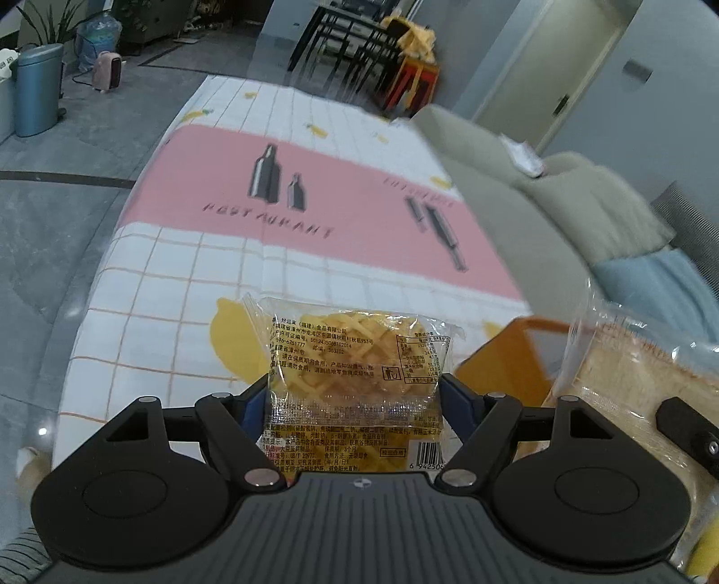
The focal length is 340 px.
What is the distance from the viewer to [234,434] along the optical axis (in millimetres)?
74

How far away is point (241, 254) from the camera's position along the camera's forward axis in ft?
1.08

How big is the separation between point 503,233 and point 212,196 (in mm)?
598

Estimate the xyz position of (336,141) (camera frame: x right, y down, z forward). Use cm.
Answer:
(-5.1, -32.8, 63.3)

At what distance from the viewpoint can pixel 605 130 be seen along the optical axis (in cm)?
115.3

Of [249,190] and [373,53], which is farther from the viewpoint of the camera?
[373,53]

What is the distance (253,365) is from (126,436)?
0.622 ft

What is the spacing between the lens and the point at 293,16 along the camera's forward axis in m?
3.22

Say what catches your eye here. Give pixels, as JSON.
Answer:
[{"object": "blue bin", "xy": [37, 90]}]

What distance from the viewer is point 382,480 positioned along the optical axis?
0.200 ft

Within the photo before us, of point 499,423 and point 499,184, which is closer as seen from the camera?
point 499,423

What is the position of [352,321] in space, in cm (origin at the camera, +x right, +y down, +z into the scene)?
(-0.4, 0.8, 13.5)

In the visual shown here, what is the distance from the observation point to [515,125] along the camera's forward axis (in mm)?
2373

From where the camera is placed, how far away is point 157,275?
272 mm

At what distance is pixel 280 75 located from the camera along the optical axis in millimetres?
2299

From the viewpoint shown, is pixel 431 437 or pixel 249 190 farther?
pixel 249 190

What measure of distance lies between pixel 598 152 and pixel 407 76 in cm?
174.0

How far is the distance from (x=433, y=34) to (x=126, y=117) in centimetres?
267.4
